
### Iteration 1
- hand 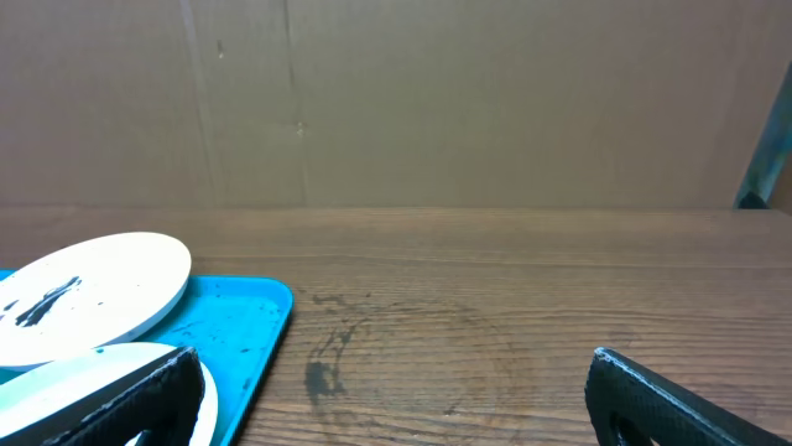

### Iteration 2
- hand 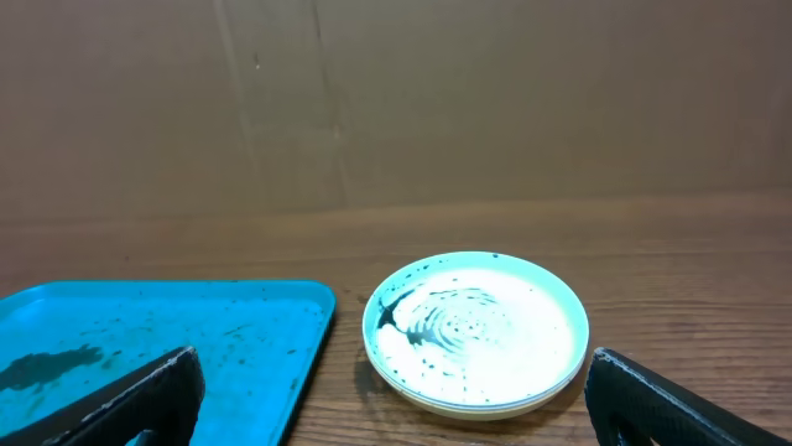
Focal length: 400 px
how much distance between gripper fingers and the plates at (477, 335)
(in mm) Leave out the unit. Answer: 260
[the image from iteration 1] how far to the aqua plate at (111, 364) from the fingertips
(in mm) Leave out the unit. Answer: 323
